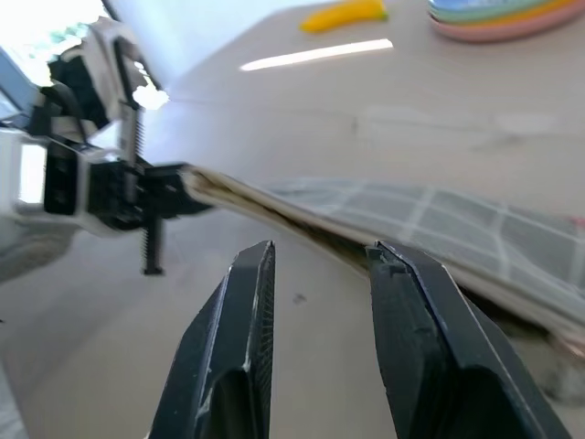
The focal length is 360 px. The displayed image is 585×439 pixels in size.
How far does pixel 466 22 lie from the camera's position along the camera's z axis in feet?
1.262

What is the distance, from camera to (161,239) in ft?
0.854

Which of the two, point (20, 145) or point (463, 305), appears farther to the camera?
point (20, 145)

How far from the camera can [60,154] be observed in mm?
202

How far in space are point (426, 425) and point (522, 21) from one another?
42.1 centimetres

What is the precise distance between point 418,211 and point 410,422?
157mm

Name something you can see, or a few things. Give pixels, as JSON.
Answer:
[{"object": "pouch", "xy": [438, 219]}]

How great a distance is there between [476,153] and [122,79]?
26.8 centimetres

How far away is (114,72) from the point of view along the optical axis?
0.238m

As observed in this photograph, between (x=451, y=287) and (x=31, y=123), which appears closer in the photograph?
(x=451, y=287)

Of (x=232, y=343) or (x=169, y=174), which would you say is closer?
(x=232, y=343)

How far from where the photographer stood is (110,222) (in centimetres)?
24.5

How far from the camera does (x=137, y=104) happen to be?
0.243 m

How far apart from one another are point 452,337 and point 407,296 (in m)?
0.012

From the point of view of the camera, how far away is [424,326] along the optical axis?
0.205ft

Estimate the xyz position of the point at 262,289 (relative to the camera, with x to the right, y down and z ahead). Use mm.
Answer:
(-5, 14, 73)

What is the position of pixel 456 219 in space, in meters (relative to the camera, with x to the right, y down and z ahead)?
(0.098, 0.000, 0.208)

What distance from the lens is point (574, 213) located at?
0.217 m
